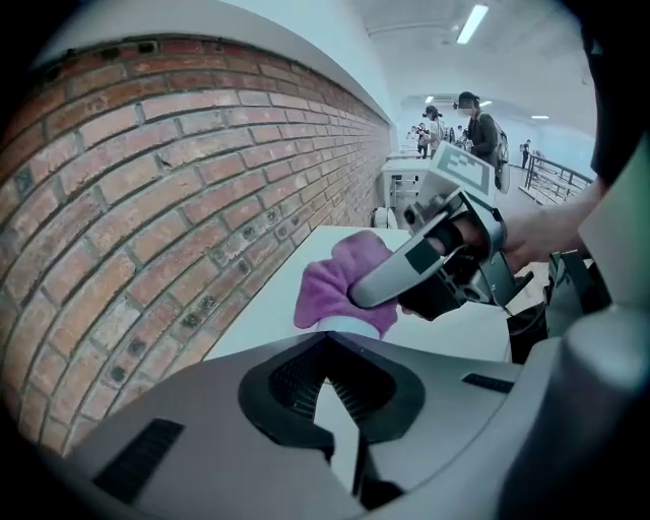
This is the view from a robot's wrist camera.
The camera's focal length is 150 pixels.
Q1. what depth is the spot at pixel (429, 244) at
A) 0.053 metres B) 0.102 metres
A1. B) 0.102 metres

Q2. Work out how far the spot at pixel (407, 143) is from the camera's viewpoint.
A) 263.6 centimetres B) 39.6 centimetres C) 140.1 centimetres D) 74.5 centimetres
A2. A) 263.6 centimetres

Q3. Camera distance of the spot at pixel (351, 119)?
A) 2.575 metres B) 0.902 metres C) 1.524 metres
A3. B) 0.902 metres

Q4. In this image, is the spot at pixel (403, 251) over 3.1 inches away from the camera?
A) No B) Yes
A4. B) Yes

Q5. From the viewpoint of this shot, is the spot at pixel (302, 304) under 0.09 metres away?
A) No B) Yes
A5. A) No

